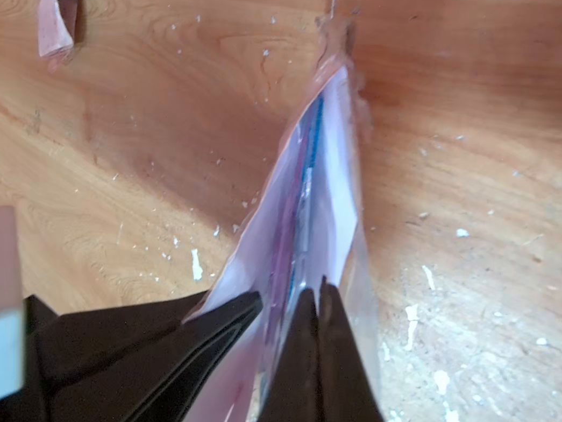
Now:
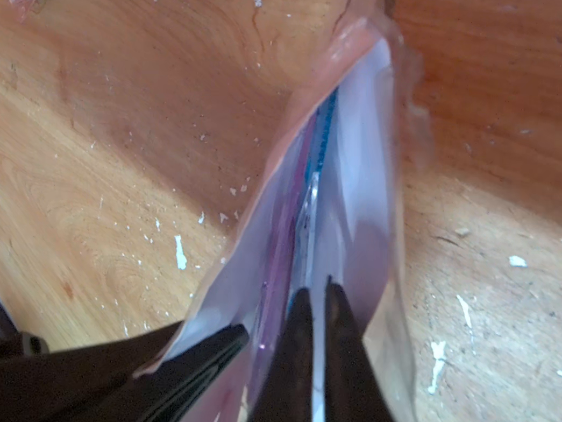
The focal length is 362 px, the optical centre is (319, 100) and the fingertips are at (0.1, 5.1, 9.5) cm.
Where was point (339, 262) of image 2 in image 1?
[328, 251]
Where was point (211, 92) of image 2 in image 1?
[226, 124]
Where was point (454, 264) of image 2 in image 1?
[419, 241]
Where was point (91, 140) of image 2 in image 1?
[113, 172]
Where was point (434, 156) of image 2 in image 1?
[400, 159]
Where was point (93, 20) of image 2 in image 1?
[121, 69]
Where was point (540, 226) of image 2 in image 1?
[474, 204]
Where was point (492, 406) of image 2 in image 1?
[453, 351]
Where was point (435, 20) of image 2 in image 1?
[396, 63]
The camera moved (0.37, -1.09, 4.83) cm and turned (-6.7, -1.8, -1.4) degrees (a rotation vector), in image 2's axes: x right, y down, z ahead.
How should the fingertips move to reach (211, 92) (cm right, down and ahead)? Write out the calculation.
Same point in image 1: (226, 124)
Lens distortion: small
Without the rotation = (226, 124) rotated by (6.7, 1.8, 1.4) degrees = (238, 79)
Parallax in x = 238 - 211 = 27 px
Pixels from centre = 238 - 319 = -81 px
Depth = (focal length * move right - pixels from centre * move ahead) / parallax = (362 * 0.37 - (-81) * 4.83) / 27 = (133.94 - (-391.23)) / 27 = 525.17 / 27 = 19.5 cm
Right of the camera = (x - centre x) * depth / focal length = (211 - 319) * 19.5 / 362 = -5.8 cm
Down from the camera = (y - centre y) * depth / focal length = (92 - 100) * 19.5 / 362 = -0.4 cm
Offset = (right, down, depth) - fingertips = (-5.8, -0.4, 19.5) - (0.1, 5.1, 9.5) = (-5.9, -5.5, 10.0) cm
Between the fingers? no
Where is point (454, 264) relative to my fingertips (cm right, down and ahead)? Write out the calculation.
Same point in image 1: (419, 241)
Lens distortion: small
Without the rotation = (419, 241) rotated by (6.7, 1.8, 1.4) degrees = (424, 198)
Parallax in y = 198 - 264 = -66 px
Pixels from centre = 198 - 100 = 98 px
Depth = (focal length * move down - pixels from centre * move ahead) / parallax = (362 * (-1.09) - 98 * 4.83) / (-66) = (-394.58 - 473.34) / (-66) = -867.92 / (-66) = 13.2 cm
Right of the camera: about 4.9 cm
Down from the camera: about 5.6 cm
Offset = (right, down, depth) - fingertips = (4.9, 5.6, 13.2) - (0.1, 5.1, 9.5) = (4.8, 0.5, 3.7) cm
Between the fingers? no
